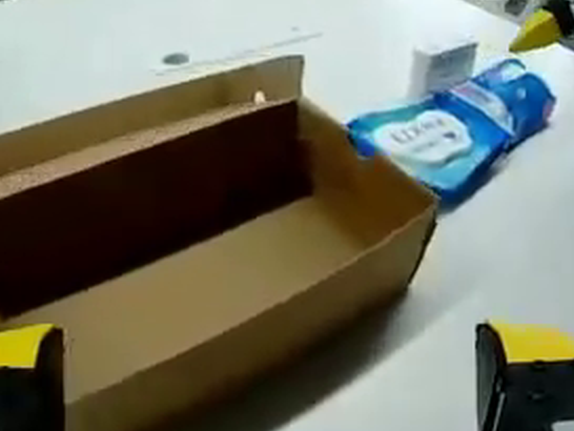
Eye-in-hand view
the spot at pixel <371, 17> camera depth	29.5 in
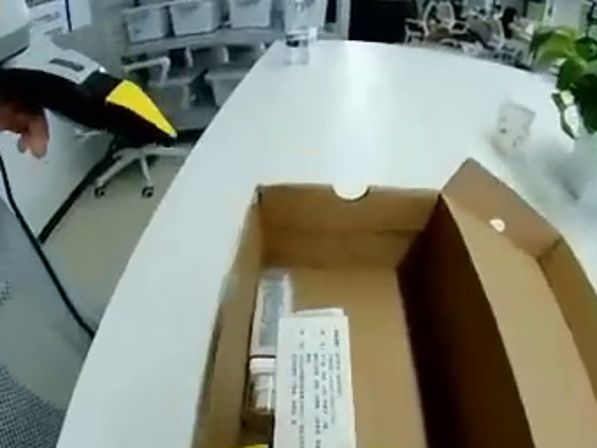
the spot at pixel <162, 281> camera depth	13.1 in
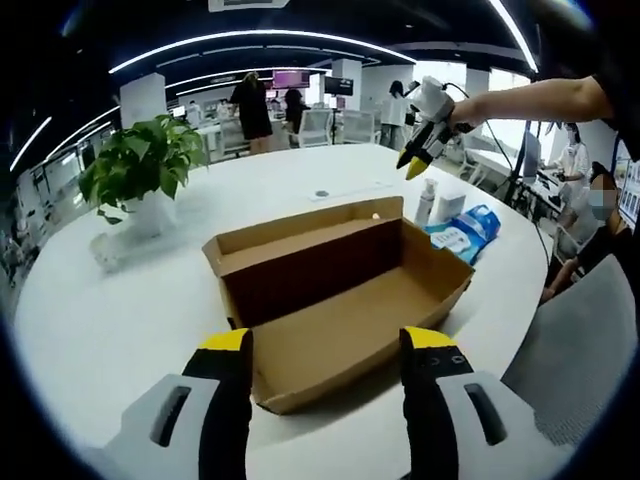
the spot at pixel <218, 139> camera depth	104.6 in
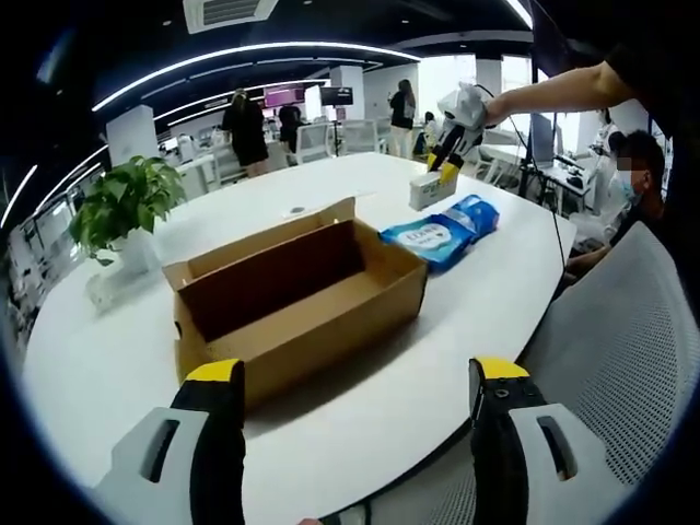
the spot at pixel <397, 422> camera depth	7.5 in
